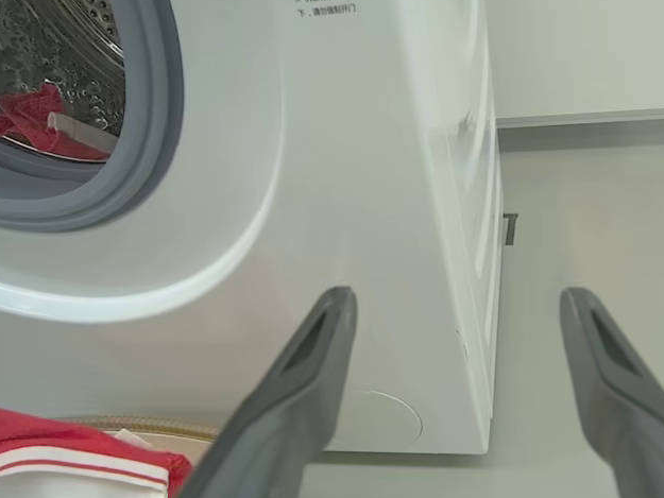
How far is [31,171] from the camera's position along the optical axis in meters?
0.438

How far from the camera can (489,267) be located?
502 mm

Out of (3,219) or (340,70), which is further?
(3,219)

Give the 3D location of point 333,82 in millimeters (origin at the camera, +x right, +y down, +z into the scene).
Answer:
(1, -79, 254)

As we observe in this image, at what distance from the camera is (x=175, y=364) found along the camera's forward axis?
44.6 cm

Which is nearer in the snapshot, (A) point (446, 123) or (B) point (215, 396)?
(A) point (446, 123)

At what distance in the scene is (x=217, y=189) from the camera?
339 mm

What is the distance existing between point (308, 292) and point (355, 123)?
13.1 centimetres

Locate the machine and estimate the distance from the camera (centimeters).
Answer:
[353, 140], 27.1 centimeters

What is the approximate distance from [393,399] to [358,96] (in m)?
0.253

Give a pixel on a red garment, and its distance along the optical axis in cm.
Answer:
(36,120), 46.1 cm

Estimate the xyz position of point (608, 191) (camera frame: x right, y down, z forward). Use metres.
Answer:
(0.415, -0.088, 0.735)

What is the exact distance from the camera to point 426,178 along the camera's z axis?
0.275 meters

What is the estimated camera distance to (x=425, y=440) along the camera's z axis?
44.6cm

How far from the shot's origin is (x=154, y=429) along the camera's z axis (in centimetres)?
44.2

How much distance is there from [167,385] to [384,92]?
33.3cm

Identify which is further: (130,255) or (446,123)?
(130,255)

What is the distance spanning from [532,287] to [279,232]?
41.6 centimetres

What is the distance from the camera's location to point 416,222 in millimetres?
294
